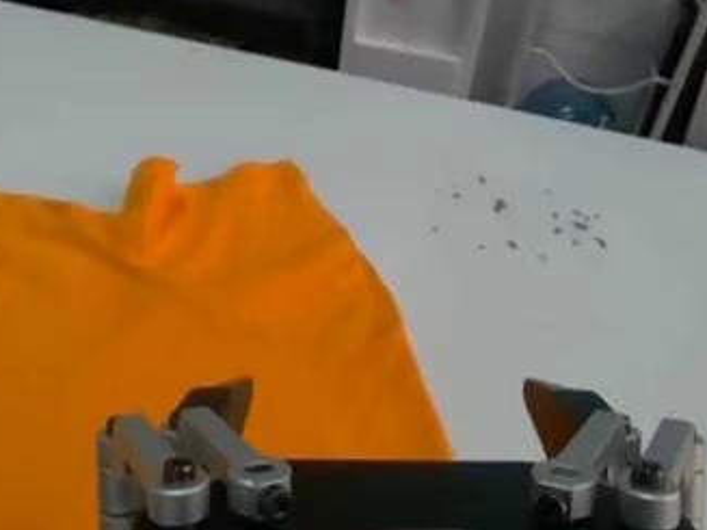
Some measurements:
Q: The surface at (325,130) vs the surface at (621,249): how much deeper into the scene is the first?
A: 6.9 cm farther.
Q: What is the Euclidean distance between the surface at (394,141) and the surface at (513,130)?
A: About 10.6 cm.
Q: What's the camera depth reading for the surface at (347,87)?
A: That's 58.5 cm.
Q: How far are the surface at (187,135) and the surface at (325,130) from each other?
A: Around 10.1 cm, point to point.
Q: Under 38 cm from the camera, the surface at (187,135)? Reply YES or NO.
A: NO
Q: How much distance separates the camera from the surface at (513,130)?
A: Roughly 56.5 cm from the viewpoint.
Q: How far would I have to move to get from the surface at (621,249) to the surface at (442,109) in a straight line?
A: I get 19.7 cm.
